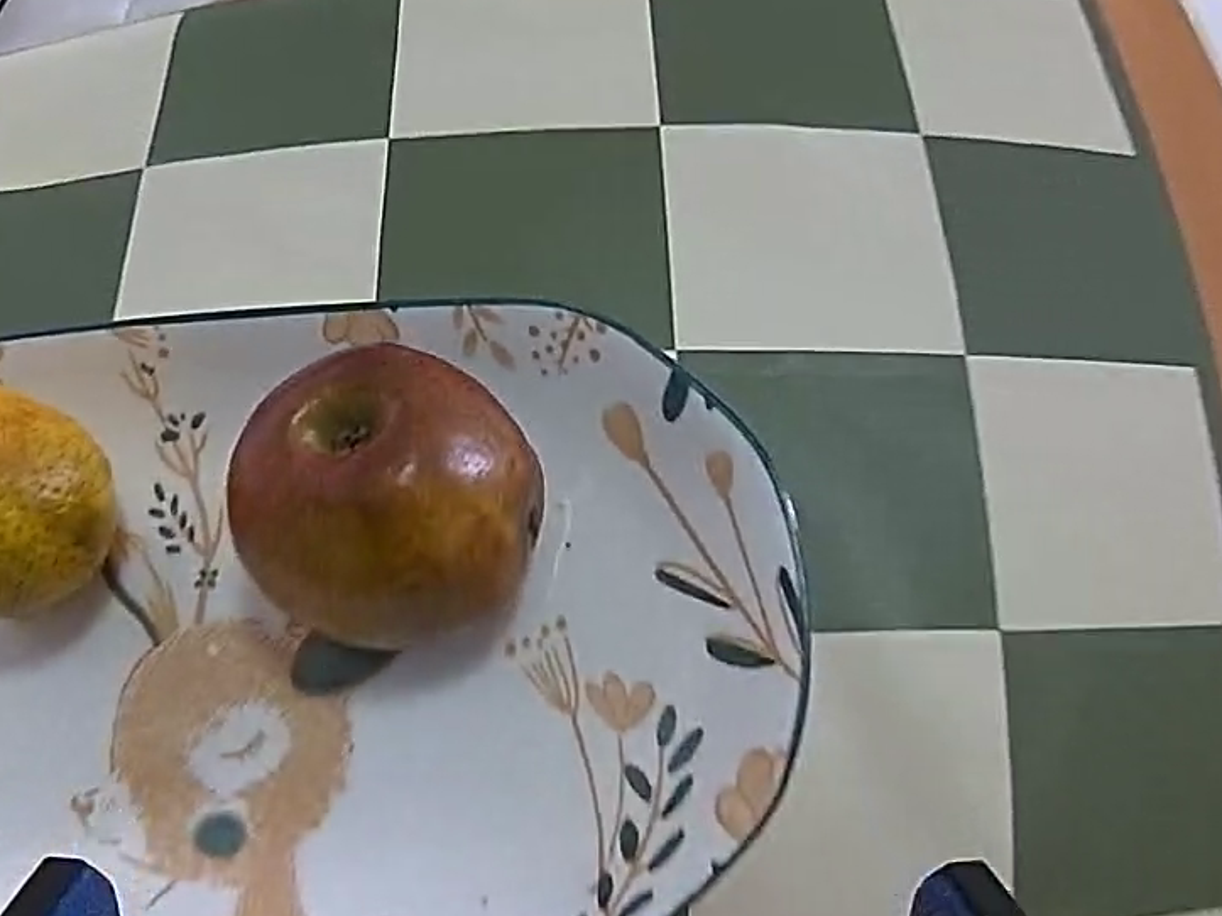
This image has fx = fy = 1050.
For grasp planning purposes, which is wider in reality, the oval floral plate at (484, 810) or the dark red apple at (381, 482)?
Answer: oval floral plate
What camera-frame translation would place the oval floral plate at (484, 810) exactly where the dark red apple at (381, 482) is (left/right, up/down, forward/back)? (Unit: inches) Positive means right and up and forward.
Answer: -0.7, 2.7, -1.5
